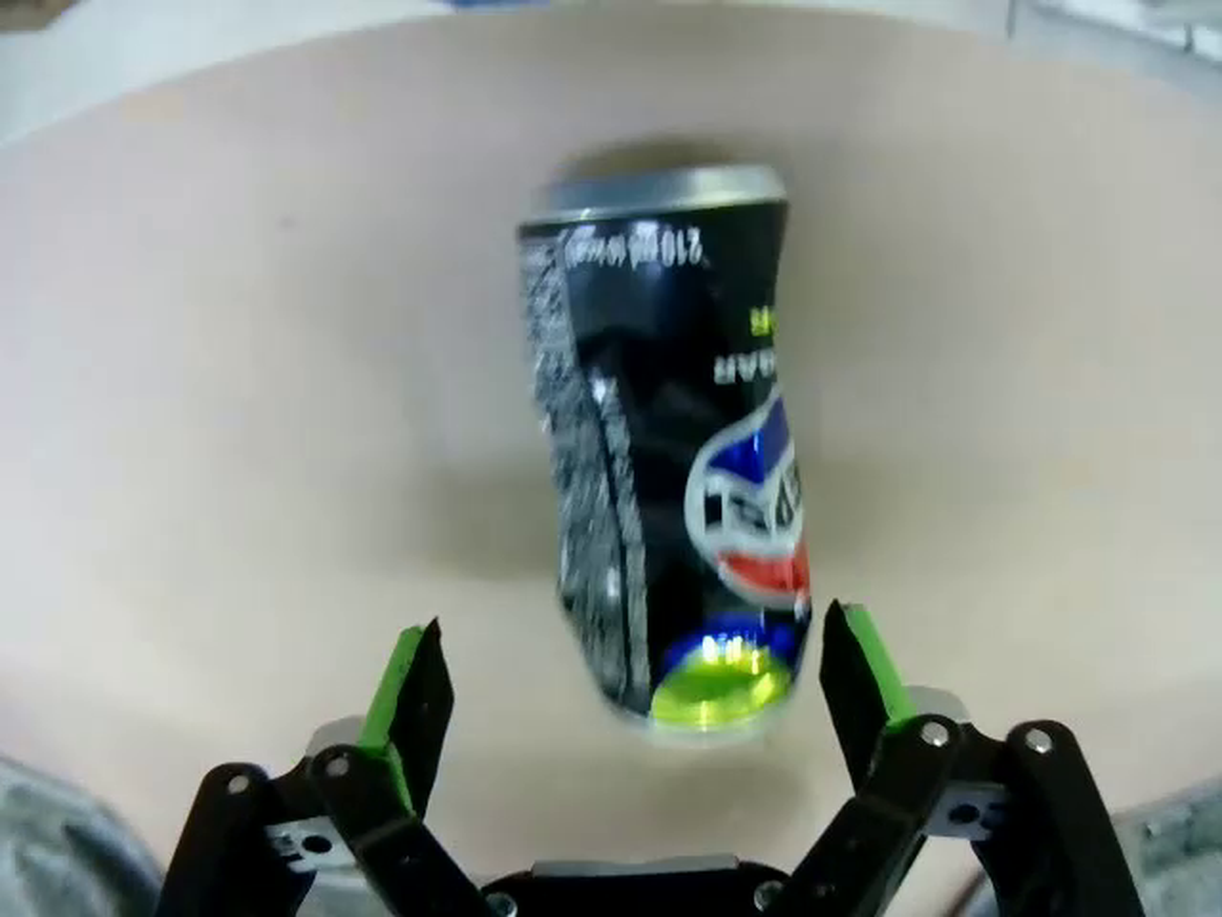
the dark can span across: 0.044 m.
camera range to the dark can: 0.106 m.
